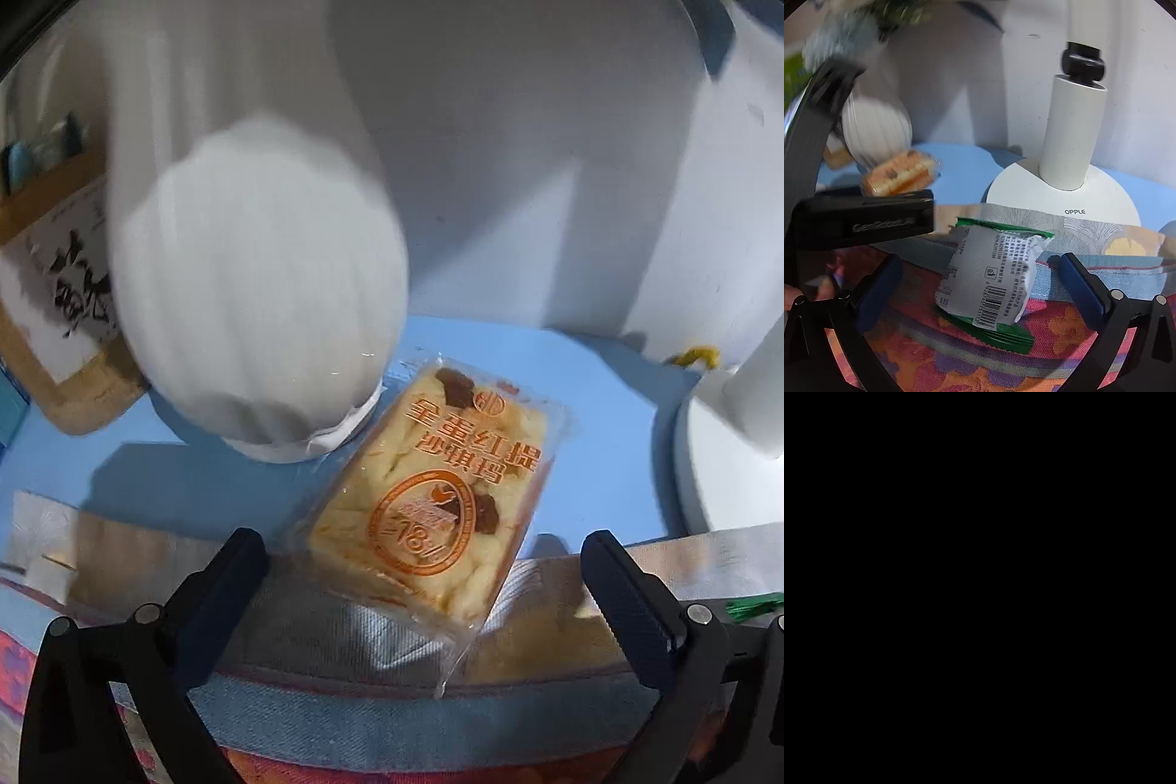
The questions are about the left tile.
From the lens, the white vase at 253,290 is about 6.7cm away.
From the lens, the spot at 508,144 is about 11.2cm away.
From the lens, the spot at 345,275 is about 7.5cm away.
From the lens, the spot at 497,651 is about 8.1cm away.
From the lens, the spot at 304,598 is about 9.5cm away.
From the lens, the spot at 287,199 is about 6.1cm away.
